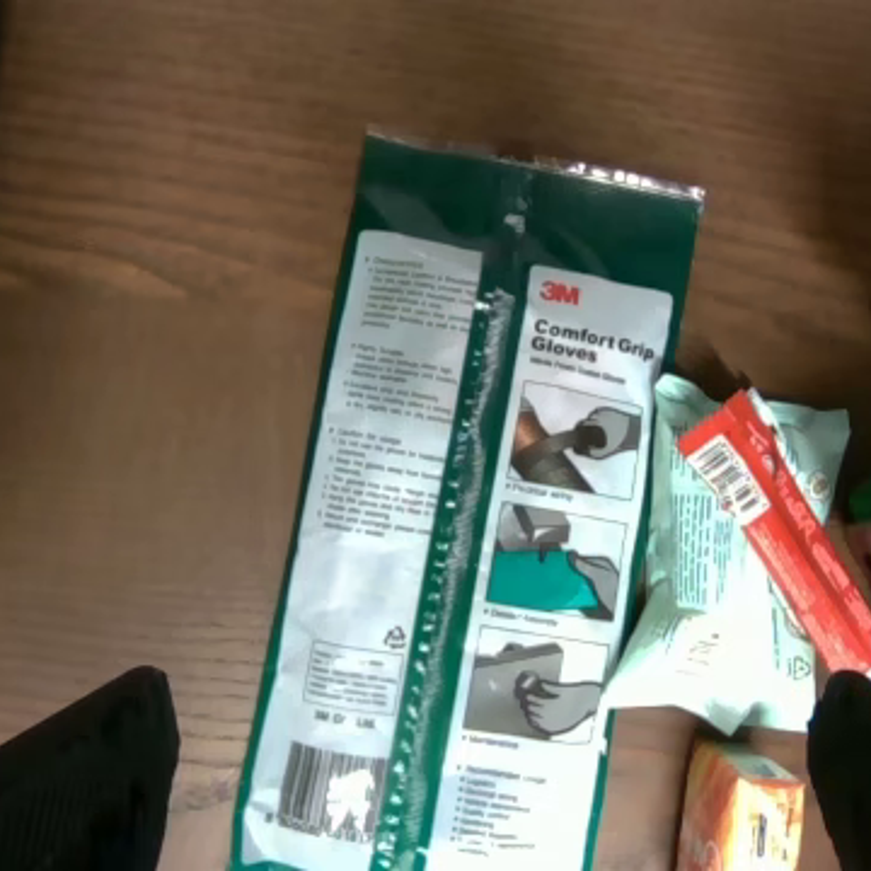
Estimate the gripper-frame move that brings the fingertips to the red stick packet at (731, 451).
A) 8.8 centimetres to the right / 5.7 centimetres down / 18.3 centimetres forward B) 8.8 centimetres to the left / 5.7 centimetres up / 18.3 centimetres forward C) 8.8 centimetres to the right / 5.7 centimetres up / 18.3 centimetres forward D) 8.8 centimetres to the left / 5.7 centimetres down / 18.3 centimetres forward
A

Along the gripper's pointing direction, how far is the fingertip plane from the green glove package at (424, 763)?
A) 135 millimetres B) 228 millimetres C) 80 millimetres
A

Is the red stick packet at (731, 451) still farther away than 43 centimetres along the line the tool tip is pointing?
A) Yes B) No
B

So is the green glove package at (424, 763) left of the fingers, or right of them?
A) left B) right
A

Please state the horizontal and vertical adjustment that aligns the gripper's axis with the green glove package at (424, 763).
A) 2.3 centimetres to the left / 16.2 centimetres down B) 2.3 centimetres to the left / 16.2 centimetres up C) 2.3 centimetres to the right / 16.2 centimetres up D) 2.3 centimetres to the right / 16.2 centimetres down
A

